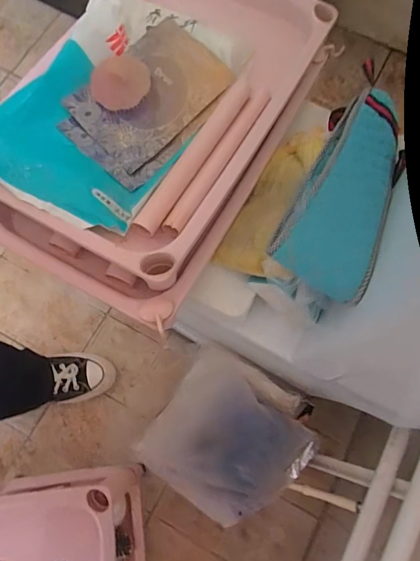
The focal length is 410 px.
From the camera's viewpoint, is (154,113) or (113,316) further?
(113,316)

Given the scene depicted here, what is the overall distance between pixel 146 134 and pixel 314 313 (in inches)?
11.42

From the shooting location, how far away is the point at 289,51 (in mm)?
518

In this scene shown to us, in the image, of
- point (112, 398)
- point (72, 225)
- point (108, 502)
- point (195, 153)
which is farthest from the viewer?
point (112, 398)

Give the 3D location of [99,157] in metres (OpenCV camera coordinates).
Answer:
(-0.131, -0.145, 0.486)

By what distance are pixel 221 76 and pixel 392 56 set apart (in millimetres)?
862

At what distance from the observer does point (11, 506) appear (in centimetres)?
55.1

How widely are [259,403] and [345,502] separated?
0.210 metres

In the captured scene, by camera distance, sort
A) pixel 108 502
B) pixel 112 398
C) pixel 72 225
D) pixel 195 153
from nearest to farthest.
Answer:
1. pixel 72 225
2. pixel 195 153
3. pixel 108 502
4. pixel 112 398

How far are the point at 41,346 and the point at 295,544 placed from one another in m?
0.655

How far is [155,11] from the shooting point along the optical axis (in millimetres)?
525

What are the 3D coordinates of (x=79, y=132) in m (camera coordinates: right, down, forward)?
(-0.156, -0.177, 0.491)

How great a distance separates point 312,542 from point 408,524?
0.361 meters

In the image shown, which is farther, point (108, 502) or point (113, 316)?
point (113, 316)

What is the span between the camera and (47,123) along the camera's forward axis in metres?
0.478

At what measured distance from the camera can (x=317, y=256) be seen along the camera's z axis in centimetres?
35.4

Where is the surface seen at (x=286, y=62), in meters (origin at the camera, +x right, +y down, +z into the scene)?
(0.096, -0.272, 0.511)

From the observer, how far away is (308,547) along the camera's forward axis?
2.579ft

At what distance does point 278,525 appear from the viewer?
79.6cm

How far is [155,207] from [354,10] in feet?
3.348

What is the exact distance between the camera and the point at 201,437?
0.661 m

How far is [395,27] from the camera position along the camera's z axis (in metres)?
1.146

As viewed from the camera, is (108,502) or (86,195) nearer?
(86,195)
